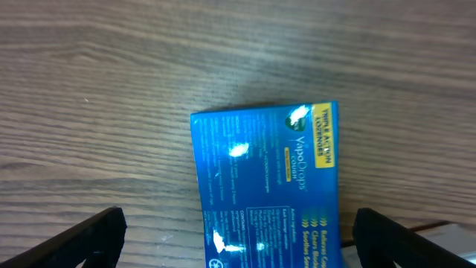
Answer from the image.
The end effector reaches the box at x=265, y=148 with its fingertips after moving 1.6 centimeters right, 0.9 centimeters up and 4.5 centimeters forward.
